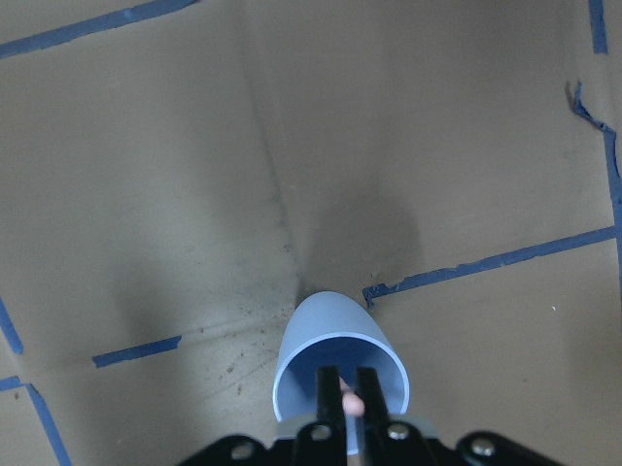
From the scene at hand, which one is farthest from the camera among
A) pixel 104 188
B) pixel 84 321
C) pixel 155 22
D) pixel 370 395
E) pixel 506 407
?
pixel 506 407

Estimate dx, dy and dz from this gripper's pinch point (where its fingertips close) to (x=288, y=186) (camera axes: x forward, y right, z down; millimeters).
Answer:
(174, -32, -92)

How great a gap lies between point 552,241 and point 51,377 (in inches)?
16.22

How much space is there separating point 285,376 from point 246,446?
0.623 feet

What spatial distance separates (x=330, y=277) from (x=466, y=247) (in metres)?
0.107

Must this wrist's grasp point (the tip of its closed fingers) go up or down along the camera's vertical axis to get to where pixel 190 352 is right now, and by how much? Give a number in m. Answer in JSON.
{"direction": "down", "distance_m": 0.039}

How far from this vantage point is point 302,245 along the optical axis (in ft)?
1.126

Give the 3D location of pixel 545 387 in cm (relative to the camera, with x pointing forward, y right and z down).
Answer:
(37.6, 19.2, 13.3)

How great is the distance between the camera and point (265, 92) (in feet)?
1.044

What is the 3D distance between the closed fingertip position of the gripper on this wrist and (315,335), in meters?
0.093

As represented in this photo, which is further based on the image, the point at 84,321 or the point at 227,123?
the point at 84,321

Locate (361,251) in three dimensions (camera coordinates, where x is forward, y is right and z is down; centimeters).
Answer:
(34.6, 3.4, 1.7)

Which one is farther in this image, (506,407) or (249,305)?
(506,407)

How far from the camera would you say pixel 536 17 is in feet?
1.027

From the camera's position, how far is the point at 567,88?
12.76 inches

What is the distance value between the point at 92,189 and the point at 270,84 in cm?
15.1

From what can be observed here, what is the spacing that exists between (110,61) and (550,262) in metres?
0.359

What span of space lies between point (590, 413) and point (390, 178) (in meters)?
0.270

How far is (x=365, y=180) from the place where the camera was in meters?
0.334

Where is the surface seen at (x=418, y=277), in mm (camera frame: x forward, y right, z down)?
(351, 79, 37)

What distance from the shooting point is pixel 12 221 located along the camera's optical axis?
1.091 feet

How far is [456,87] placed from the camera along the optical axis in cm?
32.2

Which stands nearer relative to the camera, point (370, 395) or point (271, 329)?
point (370, 395)

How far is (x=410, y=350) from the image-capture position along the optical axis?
14.36 inches

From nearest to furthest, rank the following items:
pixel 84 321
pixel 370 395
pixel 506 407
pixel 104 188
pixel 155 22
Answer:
1. pixel 370 395
2. pixel 155 22
3. pixel 104 188
4. pixel 84 321
5. pixel 506 407

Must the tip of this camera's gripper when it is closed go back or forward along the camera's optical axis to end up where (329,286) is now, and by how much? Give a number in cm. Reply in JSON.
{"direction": "forward", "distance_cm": 19.1}

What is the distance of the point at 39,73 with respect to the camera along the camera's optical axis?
31.1cm
